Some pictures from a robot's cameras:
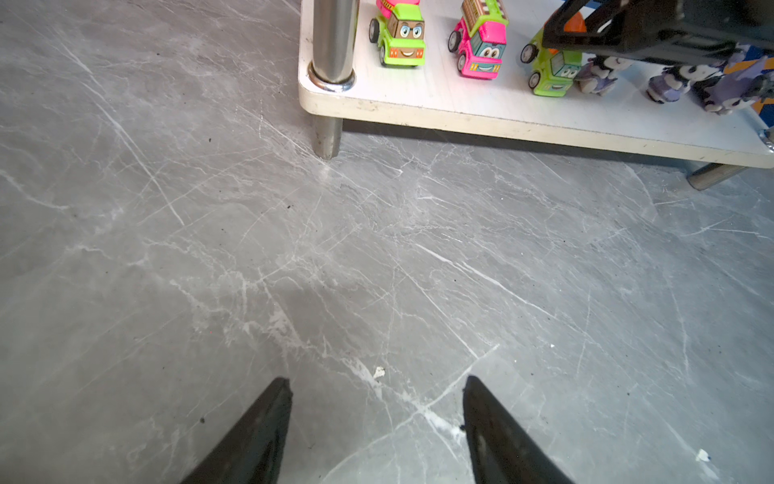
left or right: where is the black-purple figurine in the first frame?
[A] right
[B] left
A

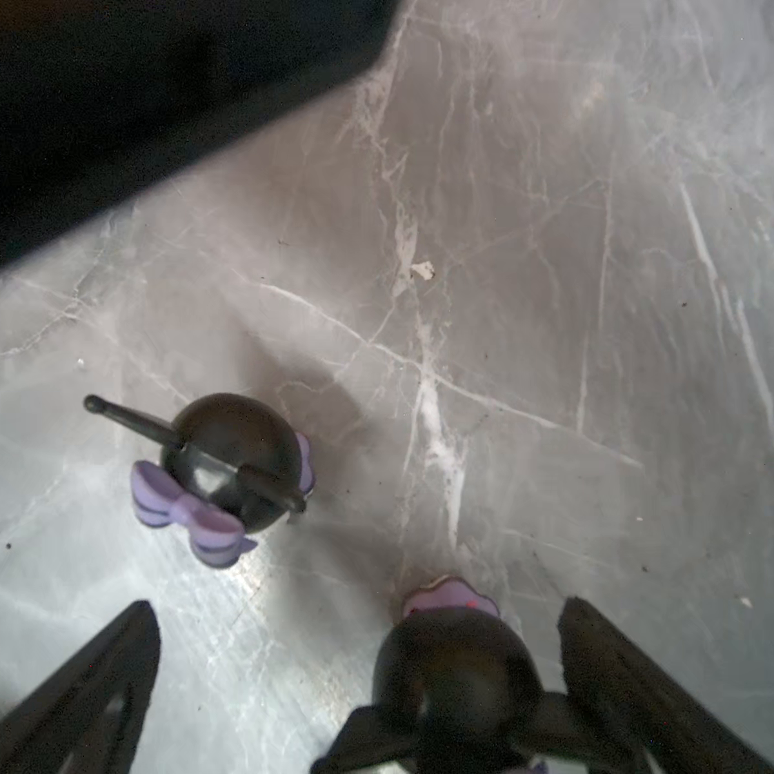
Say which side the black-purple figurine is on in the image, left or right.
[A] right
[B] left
B

